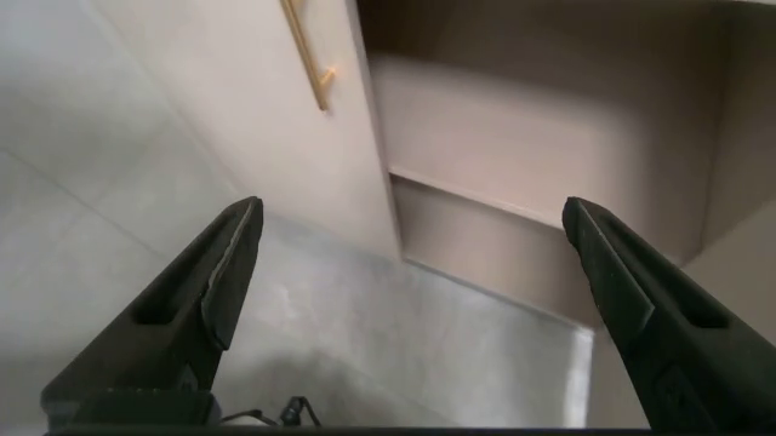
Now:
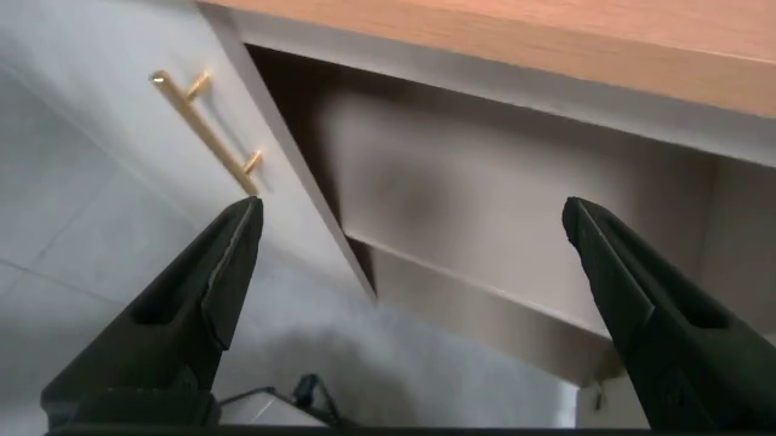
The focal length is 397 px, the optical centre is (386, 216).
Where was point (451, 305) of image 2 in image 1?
[474, 258]
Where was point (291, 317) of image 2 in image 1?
[317, 279]
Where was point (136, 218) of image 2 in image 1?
[180, 173]
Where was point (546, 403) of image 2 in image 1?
[561, 354]
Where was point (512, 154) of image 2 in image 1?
[537, 103]
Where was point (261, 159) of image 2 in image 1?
[333, 76]
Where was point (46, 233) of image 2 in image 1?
[107, 175]
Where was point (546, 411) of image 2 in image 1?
[561, 361]
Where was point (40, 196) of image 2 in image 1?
[106, 138]
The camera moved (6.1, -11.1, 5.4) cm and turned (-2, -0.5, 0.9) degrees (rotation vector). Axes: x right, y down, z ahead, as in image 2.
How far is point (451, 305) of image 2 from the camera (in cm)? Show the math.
Match in image 1: (474, 258)
Lens distortion: small
With the camera's turn undone = (474, 258) rotated by (2, 0.5, -0.9) degrees = (478, 243)
Shift in y = 243 - 305 = -62 px
Pixels from centre = 243 - 216 = 27 px
Depth = (focal length · move down - pixels from centre · move ahead) / shift = (397 · (-11.1) - 27 · 5.4) / (-62) = (-4406.7 - 145.8) / (-62) = -4552.5 / (-62) = 73.4 cm
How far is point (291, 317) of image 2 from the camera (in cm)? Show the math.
Match in image 1: (317, 279)
Lens distortion: small
With the camera's turn undone = (317, 279) rotated by (2, 0.5, -0.9) degrees = (322, 266)
Shift in y = 266 - 317 = -51 px
Pixels from centre = 266 - 216 = 50 px
Depth = (focal length · move down - pixels from centre · move ahead) / shift = (397 · (-11.1) - 50 · 5.4) / (-51) = (-4406.7 - 270) / (-51) = -4676.7 / (-51) = 91.7 cm
